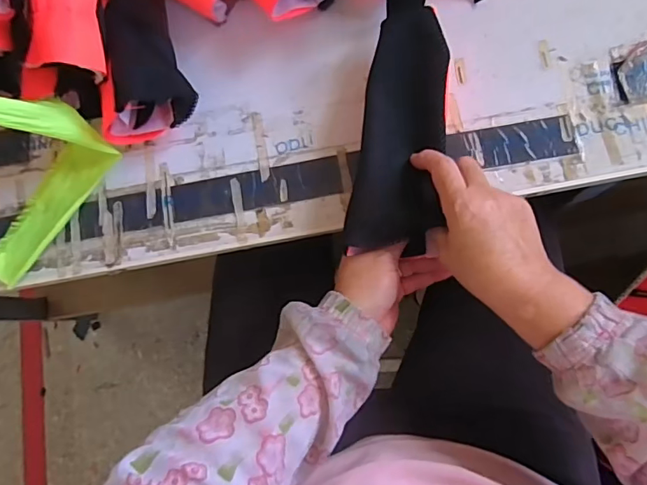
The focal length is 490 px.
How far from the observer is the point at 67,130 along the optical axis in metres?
0.451

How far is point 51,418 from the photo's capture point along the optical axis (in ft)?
4.098

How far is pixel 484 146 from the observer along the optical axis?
452mm

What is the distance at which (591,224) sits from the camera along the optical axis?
1.039 meters

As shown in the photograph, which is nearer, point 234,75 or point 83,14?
point 83,14

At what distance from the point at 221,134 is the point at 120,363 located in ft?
3.118

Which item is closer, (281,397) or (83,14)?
(281,397)

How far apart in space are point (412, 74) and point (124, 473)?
1.216ft

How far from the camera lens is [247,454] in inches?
13.66

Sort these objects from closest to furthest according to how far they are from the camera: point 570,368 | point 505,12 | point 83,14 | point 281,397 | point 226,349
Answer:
point 570,368, point 281,397, point 83,14, point 505,12, point 226,349

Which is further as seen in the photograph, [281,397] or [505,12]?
[505,12]

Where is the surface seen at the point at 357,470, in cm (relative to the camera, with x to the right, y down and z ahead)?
(2.7, 17.6, 38.8)

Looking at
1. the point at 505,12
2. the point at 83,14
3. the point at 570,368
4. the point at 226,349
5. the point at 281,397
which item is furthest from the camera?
the point at 226,349

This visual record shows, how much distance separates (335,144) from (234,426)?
0.267 metres

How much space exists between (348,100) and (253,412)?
0.298 meters

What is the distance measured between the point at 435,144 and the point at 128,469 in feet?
1.091

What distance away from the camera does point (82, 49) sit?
1.373 feet

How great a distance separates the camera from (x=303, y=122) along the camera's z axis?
19.08 inches

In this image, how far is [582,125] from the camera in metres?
0.442

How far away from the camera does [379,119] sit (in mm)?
421

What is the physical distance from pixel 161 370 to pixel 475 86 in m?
1.077

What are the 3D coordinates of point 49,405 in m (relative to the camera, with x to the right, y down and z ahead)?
(-0.673, 0.397, 1.254)

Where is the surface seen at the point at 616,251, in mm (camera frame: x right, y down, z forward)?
(679, 18, 1104)
